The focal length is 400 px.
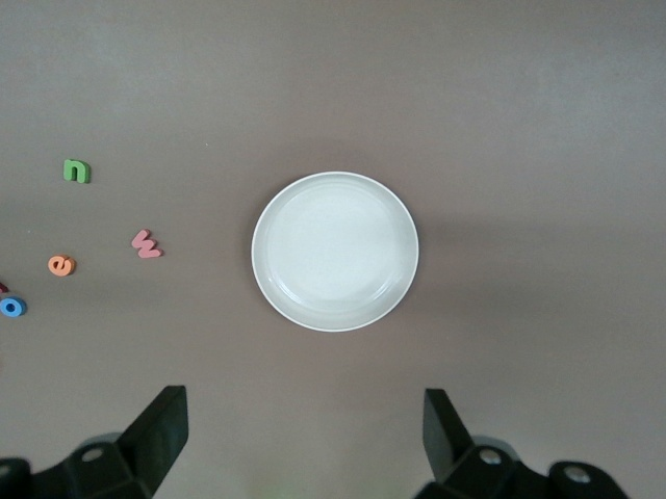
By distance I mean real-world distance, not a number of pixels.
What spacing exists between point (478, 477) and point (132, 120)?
483 millimetres

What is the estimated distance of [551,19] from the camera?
17.45 inches

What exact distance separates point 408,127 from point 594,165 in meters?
0.238

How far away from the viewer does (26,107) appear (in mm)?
439

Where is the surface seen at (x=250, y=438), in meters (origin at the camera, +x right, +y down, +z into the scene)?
(-0.122, 0.268, 0.572)

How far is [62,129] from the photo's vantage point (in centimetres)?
44.7

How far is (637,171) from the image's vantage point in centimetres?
49.5

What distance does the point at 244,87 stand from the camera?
44.6 centimetres

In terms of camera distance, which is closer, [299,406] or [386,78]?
[386,78]

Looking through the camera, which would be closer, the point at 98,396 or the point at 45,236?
the point at 45,236

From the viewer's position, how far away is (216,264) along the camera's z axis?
0.500 meters

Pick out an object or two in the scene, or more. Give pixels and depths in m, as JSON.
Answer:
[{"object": "bare beige plate", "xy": [334, 251], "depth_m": 0.497}]

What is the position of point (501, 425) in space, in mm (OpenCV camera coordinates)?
(243, 257, 587)

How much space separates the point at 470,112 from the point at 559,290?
26.4 centimetres

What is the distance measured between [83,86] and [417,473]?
0.674 metres

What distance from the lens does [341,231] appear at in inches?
19.33

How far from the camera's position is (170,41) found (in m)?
0.429
